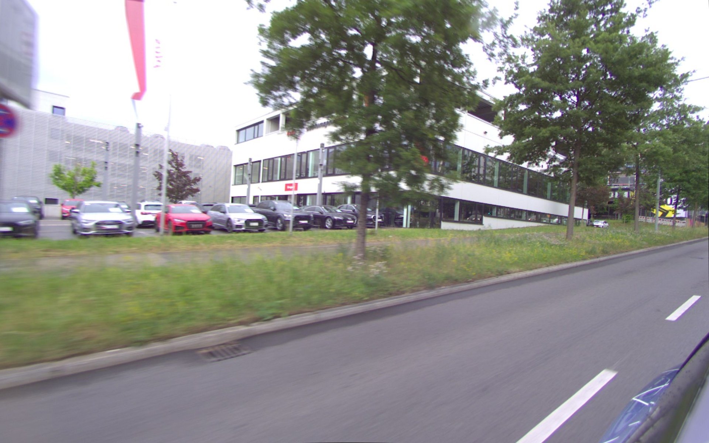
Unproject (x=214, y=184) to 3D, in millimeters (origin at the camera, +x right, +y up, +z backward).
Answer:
(-21759, 5169, -58959)

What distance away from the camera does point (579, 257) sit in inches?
497

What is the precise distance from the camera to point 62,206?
27.7 m

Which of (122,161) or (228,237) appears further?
(122,161)

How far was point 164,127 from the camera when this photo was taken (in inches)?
479

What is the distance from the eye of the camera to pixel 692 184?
99.9ft

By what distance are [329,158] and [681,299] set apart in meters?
8.13

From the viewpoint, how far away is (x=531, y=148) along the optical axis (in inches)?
684

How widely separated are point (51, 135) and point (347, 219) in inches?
1768

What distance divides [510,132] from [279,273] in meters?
16.6

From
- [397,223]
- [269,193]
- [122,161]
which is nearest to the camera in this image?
[397,223]

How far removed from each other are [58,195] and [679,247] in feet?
199

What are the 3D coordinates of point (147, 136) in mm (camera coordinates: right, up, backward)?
(-29025, 11099, -52557)

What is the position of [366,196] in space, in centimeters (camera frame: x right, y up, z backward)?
(37, 44, -822)

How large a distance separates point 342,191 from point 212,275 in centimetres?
313

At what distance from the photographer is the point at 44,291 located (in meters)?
4.84

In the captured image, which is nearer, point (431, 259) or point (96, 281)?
point (96, 281)

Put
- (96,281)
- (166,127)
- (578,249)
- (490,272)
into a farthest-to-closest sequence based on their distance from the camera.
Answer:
(578,249) → (166,127) → (490,272) → (96,281)

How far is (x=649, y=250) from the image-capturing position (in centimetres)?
1795

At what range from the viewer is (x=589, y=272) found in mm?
10402

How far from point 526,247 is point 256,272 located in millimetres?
9746

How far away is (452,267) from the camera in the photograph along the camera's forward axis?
7821 millimetres
